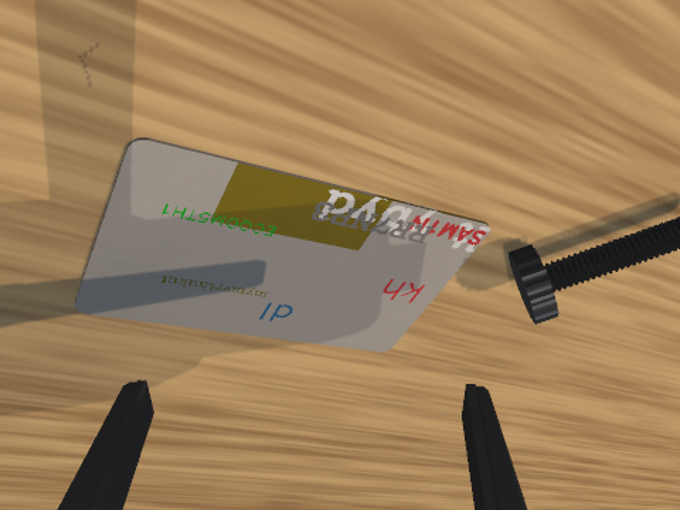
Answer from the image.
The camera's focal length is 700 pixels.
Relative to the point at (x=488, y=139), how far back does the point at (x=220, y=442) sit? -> ~77 mm.
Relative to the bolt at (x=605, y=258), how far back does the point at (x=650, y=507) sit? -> ~192 mm.
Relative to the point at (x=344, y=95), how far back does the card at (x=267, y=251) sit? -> ~27 mm.
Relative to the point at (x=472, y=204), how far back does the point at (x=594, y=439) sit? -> ~117 mm.
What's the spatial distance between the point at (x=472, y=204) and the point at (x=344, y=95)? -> ~46 mm.
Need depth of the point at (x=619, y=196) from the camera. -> ~169 mm.
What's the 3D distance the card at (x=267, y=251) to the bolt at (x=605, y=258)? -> ~82 mm.
